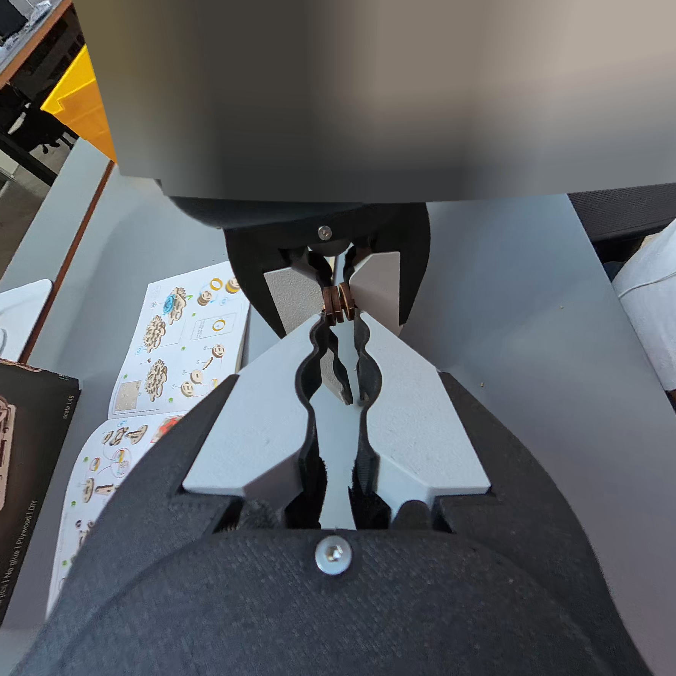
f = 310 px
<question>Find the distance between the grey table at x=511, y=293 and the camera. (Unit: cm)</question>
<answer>20.1</answer>
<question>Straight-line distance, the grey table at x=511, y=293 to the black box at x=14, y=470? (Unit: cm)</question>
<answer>41.4</answer>
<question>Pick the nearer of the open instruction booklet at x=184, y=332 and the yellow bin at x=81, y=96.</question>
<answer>open instruction booklet</answer>
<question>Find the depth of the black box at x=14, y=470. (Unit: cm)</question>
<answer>25.9</answer>
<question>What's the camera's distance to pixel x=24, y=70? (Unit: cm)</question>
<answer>170.1</answer>
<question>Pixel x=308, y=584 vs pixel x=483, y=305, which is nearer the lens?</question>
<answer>pixel x=308, y=584</answer>
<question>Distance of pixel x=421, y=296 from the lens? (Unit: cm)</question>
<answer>22.5</answer>
